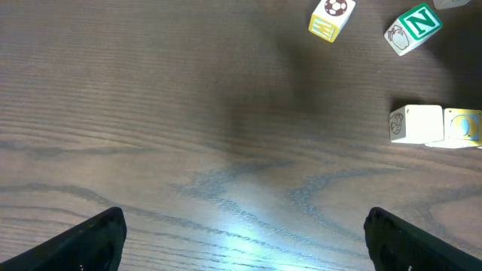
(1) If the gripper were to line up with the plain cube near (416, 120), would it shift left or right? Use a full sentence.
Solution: The side of the gripper that the plain cube near (416, 120) is on is the right.
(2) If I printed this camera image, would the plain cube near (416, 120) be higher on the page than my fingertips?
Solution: Yes.
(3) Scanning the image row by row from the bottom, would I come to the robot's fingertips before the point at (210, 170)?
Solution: Yes.
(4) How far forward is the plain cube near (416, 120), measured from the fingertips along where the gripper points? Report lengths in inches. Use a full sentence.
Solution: Along where the gripper points, the separation between its tips and the plain cube near (416, 120) is 4.8 inches.
